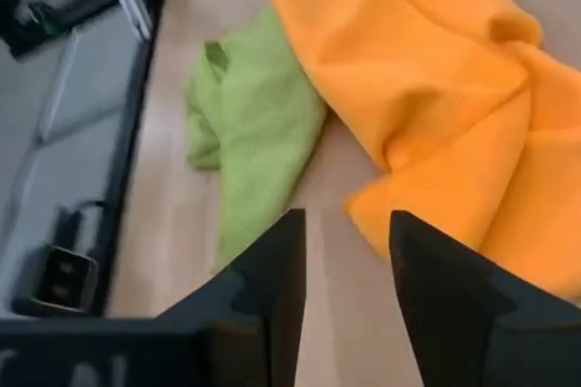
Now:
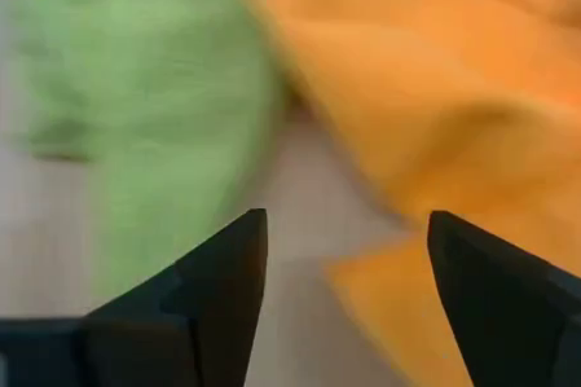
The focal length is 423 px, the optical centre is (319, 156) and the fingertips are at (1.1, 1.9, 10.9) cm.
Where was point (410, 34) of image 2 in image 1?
[392, 64]
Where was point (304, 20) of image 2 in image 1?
[328, 65]
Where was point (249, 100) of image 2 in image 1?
[303, 117]
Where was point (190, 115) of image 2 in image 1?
[270, 130]
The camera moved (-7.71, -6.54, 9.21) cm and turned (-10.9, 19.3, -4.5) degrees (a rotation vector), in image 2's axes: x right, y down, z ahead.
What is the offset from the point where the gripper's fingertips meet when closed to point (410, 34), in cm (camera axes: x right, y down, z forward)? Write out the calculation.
Match in image 1: (392, 64)
Lens distortion: small
Corrected for the turn = (392, 64) rotated by (10.9, -19.3, 4.5) degrees = (259, -24)
Shift in x = 259 - 410 = -151 px
Pixels from centre = 259 - 319 = -60 px
Depth = (focal length * move right - pixels from centre * move ahead) / shift = (423 * (-7.71) - (-60) * 9.21) / (-151) = (-3261.33 - (-552.6)) / (-151) = -2708.73 / (-151) = 17.9 cm
Right of the camera = (x - centre x) * depth / focal length = (410 - 319) * 17.9 / 423 = 3.9 cm
Down from the camera = (y - centre y) * depth / focal length = (34 - 156) * 17.9 / 423 = -5.2 cm
From the fingertips = (right, down, depth) - fingertips = (3.9, -5.2, 17.9) - (1.1, 1.9, 10.9) = (2.8, -7.1, 7.0) cm
Would closing now pinch that exact spot? no
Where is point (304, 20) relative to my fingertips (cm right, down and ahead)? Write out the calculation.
Match in image 1: (328, 65)
Lens distortion: small
Corrected for the turn = (328, 65) rotated by (10.9, -19.3, 4.5) degrees = (188, -37)
Shift in x = 188 - 304 = -116 px
Pixels from centre = 188 - 319 = -131 px
Depth = (focal length * move right - pixels from centre * move ahead) / shift = (423 * (-7.71) - (-131) * 9.21) / (-116) = (-3261.33 - (-1206.51)) / (-116) = -2054.82 / (-116) = 17.7 cm
Right of the camera = (x - centre x) * depth / focal length = (304 - 319) * 17.7 / 423 = -0.6 cm
Down from the camera = (y - centre y) * depth / focal length = (20 - 156) * 17.7 / 423 = -5.7 cm
From the fingertips = (right, down, depth) - fingertips = (-0.6, -5.7, 17.7) - (1.1, 1.9, 10.9) = (-1.7, -7.6, 6.8) cm
Would closing now pinch that exact spot? no
